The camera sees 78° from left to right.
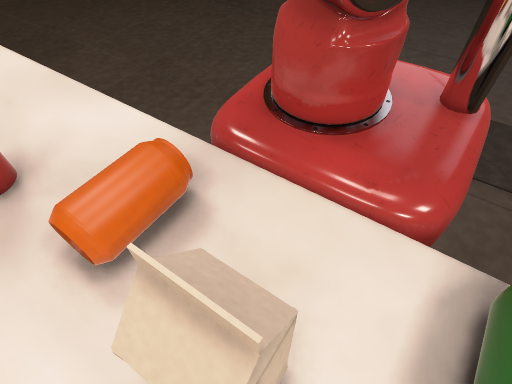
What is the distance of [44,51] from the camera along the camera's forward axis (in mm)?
2374

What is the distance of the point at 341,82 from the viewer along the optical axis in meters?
0.341

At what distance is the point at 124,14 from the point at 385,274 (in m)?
3.275

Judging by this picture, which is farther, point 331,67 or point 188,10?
point 188,10

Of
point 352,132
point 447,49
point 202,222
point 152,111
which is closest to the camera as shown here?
point 202,222

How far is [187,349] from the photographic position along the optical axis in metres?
0.114

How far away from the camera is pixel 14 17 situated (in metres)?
2.820

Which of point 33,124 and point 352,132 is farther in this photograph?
point 33,124

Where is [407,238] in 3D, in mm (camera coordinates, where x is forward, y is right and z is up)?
(297, 143, -44)

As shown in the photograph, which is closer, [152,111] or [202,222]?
[202,222]

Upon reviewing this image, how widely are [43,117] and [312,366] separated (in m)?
0.456

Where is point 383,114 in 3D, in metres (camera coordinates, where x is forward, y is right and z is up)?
(0.401, 0.163, 0.099)

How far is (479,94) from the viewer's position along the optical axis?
1.262ft

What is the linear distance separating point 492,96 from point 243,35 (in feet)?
5.704

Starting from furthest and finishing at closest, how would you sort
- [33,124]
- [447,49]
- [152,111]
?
1. [447,49]
2. [152,111]
3. [33,124]

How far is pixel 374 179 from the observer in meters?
0.338

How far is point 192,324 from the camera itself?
11.3 centimetres

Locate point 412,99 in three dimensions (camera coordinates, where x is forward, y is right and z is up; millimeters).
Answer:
(427, 213, 126)

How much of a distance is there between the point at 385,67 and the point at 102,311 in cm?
36.8

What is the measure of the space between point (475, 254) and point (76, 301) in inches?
53.54

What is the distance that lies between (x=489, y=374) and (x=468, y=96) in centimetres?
32.8

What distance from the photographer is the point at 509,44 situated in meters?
0.338

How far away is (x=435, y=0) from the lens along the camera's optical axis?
9.179 ft
